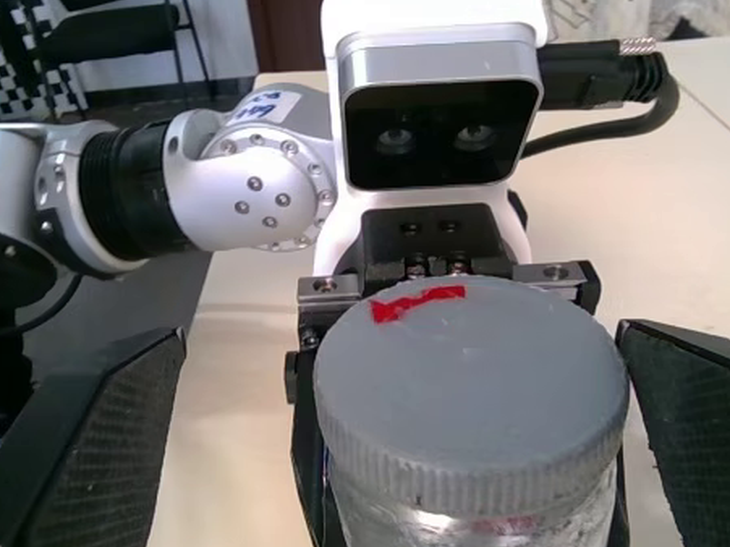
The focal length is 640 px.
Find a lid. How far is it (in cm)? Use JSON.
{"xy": [470, 394], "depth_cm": 8.9}
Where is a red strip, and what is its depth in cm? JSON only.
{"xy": [384, 313], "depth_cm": 10.5}
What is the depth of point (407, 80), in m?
0.125
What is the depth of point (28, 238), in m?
0.271
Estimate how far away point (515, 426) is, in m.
0.085
